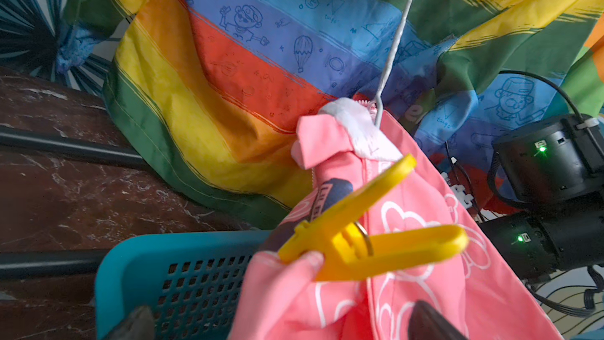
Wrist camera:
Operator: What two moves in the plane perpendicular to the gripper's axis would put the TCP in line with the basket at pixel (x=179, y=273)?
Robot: Left by 78 mm / down by 87 mm.
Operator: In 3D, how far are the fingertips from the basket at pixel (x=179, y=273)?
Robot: 148 mm.
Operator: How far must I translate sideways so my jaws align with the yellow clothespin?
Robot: Right by 33 mm.
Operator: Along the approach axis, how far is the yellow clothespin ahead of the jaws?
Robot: 27 mm.
